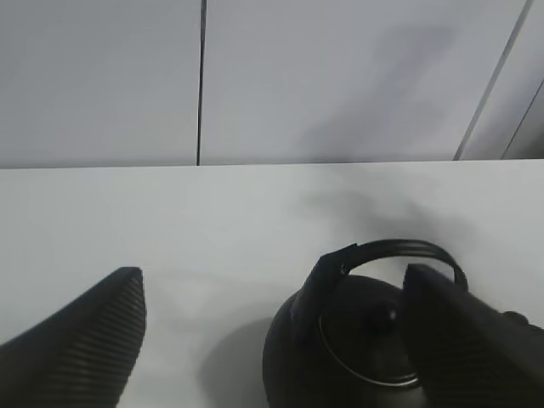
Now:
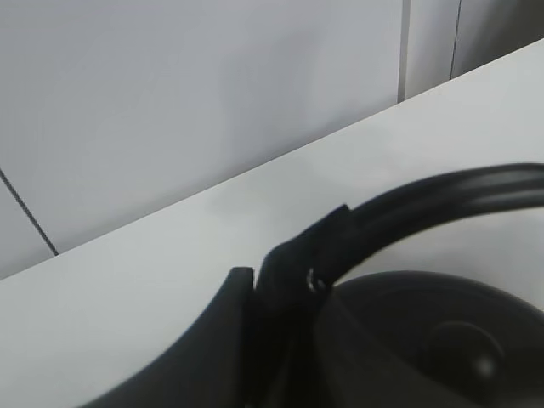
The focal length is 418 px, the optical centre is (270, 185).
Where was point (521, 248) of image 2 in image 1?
[502, 270]
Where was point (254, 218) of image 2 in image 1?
[332, 191]
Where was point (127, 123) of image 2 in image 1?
[280, 99]
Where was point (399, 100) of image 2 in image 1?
[454, 158]
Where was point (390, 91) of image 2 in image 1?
[451, 147]
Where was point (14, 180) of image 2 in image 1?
[203, 107]
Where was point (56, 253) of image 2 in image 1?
[198, 163]
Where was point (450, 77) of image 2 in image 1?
[500, 157]
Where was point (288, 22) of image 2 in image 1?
[405, 74]
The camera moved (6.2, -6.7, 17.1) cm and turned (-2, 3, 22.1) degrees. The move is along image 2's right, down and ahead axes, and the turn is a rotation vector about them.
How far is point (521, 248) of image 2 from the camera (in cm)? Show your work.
Same point in image 1: (502, 270)
Lens distortion: small
Without the rotation = (502, 270) rotated by (2, -3, -22.1) degrees = (486, 167)
Disparity in y = 167 - 248 = -81 px
Pixels from centre = 167 - 185 = -18 px
Depth = (focal length × move down - pixels from centre × move ahead) / disparity = (418 × (-6.7) - (-18) × 17.1) / (-81) = (-2800.6 - (-307.8)) / (-81) = -2492.8 / (-81) = 30.8 cm
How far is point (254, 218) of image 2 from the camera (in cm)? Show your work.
Same point in image 1: (332, 191)
Lens distortion: small
Without the rotation = (332, 191) rotated by (2, -3, -22.1) degrees = (305, 157)
Disparity in y = 157 - 218 = -61 px
Pixels from centre = 157 - 185 = -28 px
Depth = (focal length × move down - pixels from centre × move ahead) / disparity = (418 × (-6.7) - (-28) × 17.1) / (-61) = (-2800.6 - (-478.8)) / (-61) = -2321.8 / (-61) = 38.1 cm
